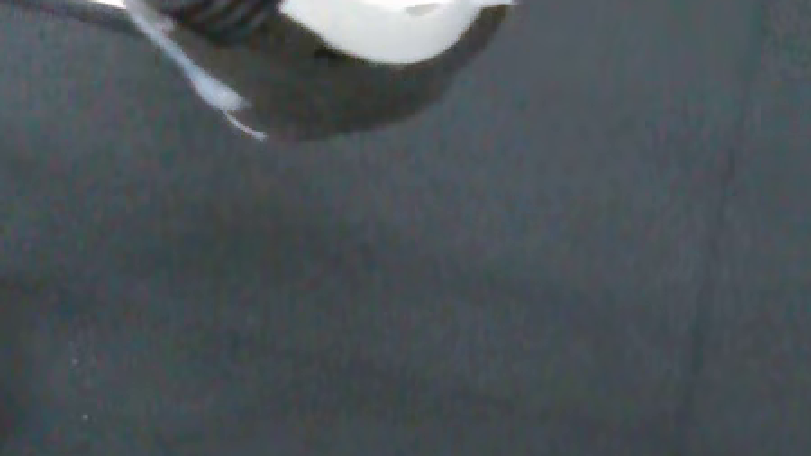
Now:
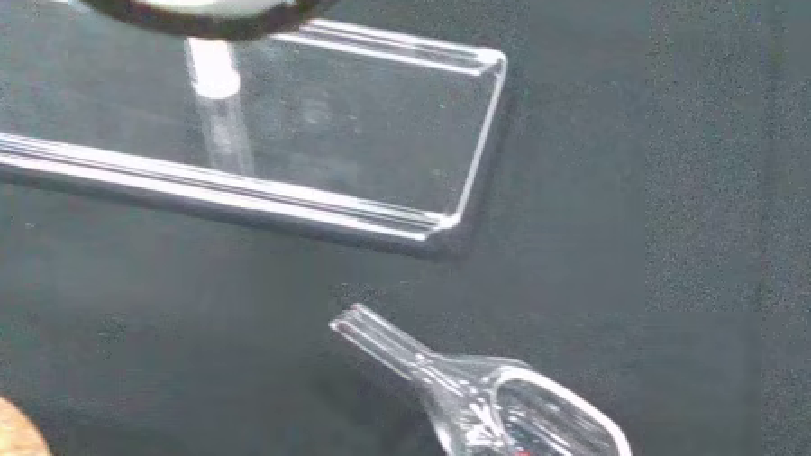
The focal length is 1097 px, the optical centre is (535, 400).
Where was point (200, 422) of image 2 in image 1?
[96, 270]
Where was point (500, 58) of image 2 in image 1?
out of view
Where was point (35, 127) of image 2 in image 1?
out of view
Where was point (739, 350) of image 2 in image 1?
[702, 226]
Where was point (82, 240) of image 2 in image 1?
out of view
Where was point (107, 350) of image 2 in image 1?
out of view
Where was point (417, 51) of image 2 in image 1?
out of view
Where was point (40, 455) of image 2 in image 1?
out of view
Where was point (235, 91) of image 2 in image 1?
out of view
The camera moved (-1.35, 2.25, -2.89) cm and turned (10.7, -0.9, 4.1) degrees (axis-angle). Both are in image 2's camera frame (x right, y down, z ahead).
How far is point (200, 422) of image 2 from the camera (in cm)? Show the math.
Match in image 1: (96, 270)
Lens distortion: small
Corrected for the turn = (96, 270) rotated by (-10.7, 0.9, -4.1) degrees = (116, 506)
Disparity in x = 116 - 200 = -84 px
Pixels from centre = 116 - 535 = -419 px
Depth = (focal length · move right - pixels from centre · move ahead) / disparity = (1097 · (-1.35) - (-419) · (-2.89)) / (-84) = (-1480.95 - 1210.91) / (-84) = -2691.86 / (-84) = 32.0 cm
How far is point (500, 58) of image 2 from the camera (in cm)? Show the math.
Match in image 1: out of view, so can't triangulate
Depth by eye ≈ 44.0 cm
